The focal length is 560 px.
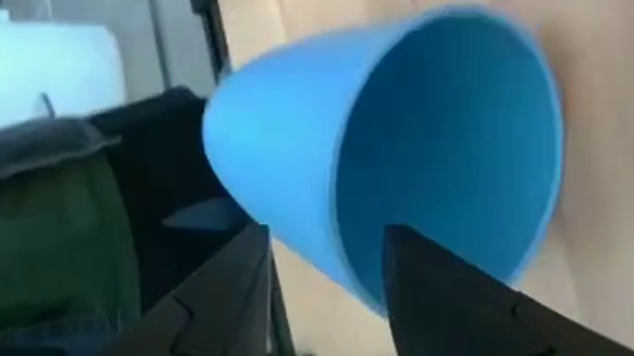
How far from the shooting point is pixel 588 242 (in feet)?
0.51

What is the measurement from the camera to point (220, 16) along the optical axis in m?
0.30

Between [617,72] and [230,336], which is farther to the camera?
[617,72]

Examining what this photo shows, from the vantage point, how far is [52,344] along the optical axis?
0.68 meters

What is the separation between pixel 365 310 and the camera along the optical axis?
22.7 centimetres

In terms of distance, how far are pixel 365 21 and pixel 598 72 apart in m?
0.09

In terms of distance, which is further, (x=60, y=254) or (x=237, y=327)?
(x=60, y=254)

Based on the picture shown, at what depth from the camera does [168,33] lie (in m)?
2.09

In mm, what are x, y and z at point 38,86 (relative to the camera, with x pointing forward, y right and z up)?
(2273, -1184, 389)

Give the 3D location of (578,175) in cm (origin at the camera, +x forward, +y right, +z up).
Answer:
(15.4, 7.0, 0.1)

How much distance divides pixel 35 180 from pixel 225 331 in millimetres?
743

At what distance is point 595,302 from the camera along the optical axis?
0.508ft

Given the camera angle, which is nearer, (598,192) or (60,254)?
(598,192)

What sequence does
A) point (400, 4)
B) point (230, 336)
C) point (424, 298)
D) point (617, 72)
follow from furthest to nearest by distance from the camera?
point (400, 4) → point (617, 72) → point (424, 298) → point (230, 336)

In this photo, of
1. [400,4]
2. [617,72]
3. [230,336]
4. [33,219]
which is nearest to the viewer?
[230,336]

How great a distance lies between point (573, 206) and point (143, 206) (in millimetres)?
723

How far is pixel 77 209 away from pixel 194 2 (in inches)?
20.37

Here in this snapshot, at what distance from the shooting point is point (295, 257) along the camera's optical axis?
26.1cm

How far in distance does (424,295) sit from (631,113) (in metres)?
0.09

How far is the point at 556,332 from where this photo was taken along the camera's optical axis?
0.225 feet

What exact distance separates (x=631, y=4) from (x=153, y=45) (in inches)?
89.23

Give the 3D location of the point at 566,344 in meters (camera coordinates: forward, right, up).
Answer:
(0.066, 0.028, -0.019)

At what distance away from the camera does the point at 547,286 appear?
16.5cm
